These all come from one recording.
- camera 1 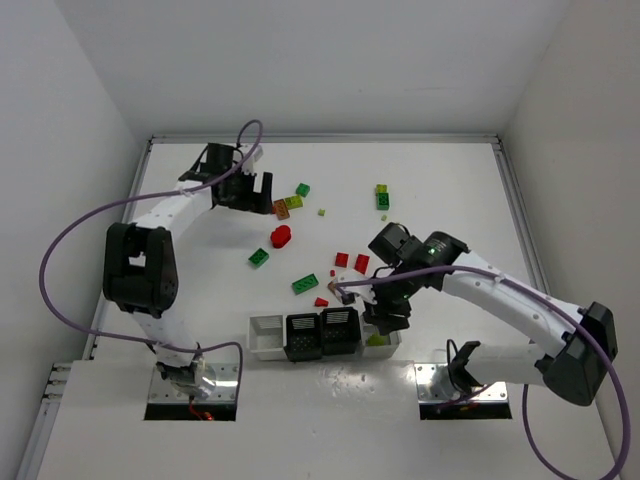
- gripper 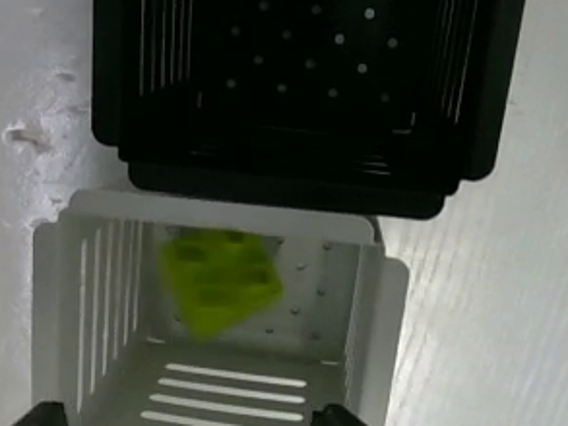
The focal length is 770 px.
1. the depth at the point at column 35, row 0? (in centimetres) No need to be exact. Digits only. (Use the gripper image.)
26
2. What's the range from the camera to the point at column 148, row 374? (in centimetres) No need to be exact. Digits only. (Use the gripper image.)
27
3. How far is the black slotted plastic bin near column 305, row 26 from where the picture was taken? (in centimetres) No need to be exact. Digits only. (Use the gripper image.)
26
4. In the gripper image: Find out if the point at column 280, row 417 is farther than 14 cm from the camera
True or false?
True.
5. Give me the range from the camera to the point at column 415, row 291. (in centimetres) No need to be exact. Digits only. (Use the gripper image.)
28
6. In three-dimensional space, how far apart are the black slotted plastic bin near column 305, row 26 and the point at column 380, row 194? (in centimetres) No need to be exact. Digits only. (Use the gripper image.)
11
